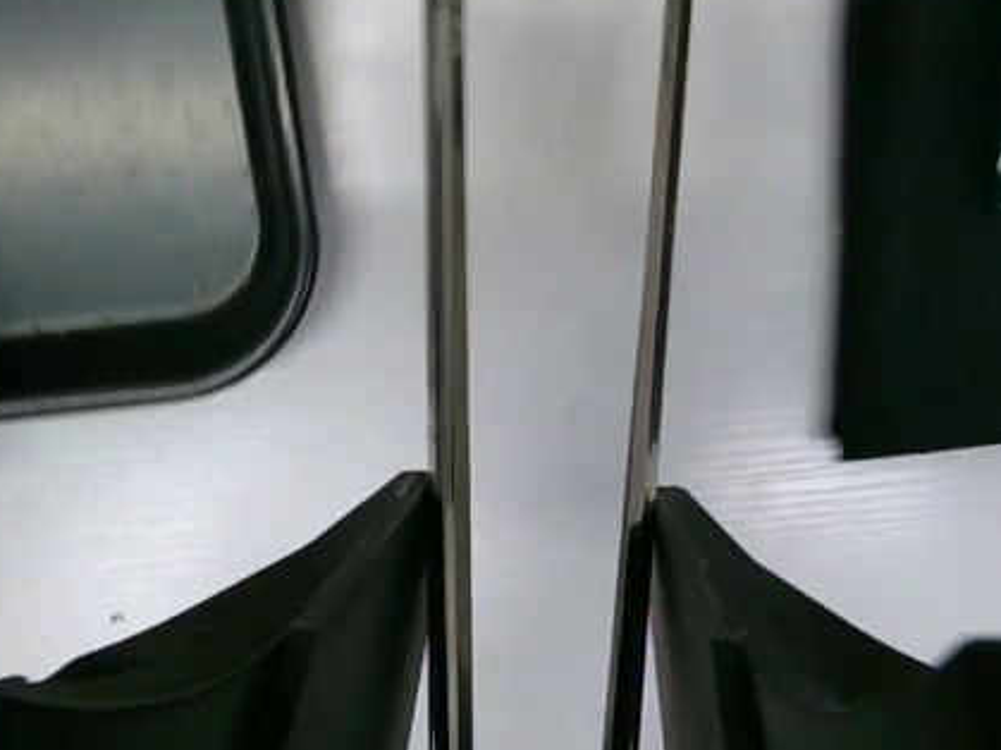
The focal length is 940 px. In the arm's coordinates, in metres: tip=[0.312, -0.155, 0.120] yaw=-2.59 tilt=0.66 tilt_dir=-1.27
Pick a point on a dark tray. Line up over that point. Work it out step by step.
Dark tray: pixel (39, 127)
Where the gripper would land: (479, 360)
Error right in the picture: about -0.102 m
Error up in the picture: about 0.060 m
Picture right, in the arm's axes = (cos(yaw), sin(yaw)) = (cos(-2.59), sin(-2.59)) = (-0.852, -0.524)
Picture up, in the arm's axes = (-sin(yaw), cos(yaw)) = (0.524, -0.852)
Move = error right * picture right + error up * picture up = -0.102 * (-0.852, -0.524) + 0.060 * (0.524, -0.852) = (0.118, 0.002) m
New position = tip + move = (0.312, -0.155) + (0.118, 0.002) = (0.430, -0.153) m
Length of the move = sqrt(0.118^2 + 0.002^2) = 0.118 m
Lined up to begin with (within 0.02 m)? 0.118 >= 0.02, so no
